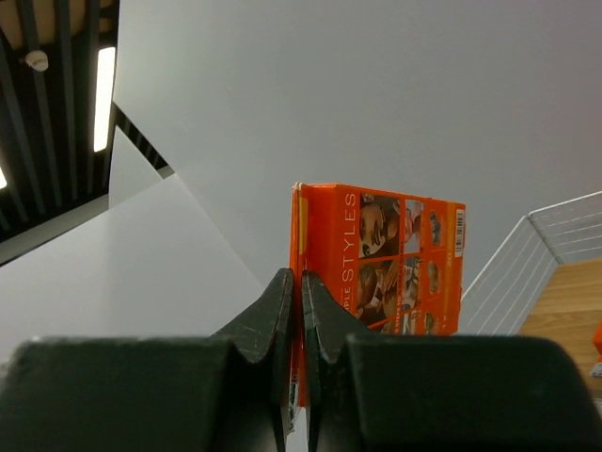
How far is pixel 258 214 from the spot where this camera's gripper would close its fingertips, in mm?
726

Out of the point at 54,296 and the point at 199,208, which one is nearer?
the point at 54,296

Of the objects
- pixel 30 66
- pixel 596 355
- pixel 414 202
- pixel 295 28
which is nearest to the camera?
pixel 414 202

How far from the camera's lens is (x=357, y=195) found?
0.160 metres

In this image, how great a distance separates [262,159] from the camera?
742mm

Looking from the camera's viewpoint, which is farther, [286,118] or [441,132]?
[286,118]

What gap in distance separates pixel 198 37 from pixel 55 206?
125.97 inches

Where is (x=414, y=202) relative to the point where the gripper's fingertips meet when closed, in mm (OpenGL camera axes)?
(68, 31, -60)

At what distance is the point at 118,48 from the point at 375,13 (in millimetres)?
747

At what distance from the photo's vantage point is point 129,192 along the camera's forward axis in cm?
111.5

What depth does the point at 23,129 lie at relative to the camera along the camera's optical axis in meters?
2.445

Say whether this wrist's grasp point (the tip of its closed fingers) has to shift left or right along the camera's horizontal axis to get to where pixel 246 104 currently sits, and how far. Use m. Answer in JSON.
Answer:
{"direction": "left", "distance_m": 0.093}

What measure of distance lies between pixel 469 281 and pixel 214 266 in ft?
2.257

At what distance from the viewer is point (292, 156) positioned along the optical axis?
676 mm

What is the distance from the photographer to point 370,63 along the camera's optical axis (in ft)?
1.569

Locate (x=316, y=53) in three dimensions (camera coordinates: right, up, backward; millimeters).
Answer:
(25, 243, -524)

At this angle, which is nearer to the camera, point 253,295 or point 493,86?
point 493,86

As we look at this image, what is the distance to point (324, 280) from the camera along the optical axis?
143mm

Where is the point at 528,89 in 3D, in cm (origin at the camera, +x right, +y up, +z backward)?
(23.5, 13.8, -37.5)

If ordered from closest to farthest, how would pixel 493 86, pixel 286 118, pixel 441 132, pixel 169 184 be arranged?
pixel 493 86
pixel 441 132
pixel 286 118
pixel 169 184

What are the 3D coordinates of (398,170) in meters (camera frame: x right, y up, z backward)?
(0.144, 0.078, -0.536)

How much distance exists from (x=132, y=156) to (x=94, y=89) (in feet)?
5.584

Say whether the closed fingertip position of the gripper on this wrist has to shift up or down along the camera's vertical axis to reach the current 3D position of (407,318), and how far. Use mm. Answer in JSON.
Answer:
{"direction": "down", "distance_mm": 32}

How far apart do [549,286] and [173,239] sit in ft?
2.849

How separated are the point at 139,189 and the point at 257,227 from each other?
431 mm

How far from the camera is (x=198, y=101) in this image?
0.784m

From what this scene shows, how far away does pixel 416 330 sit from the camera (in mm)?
209
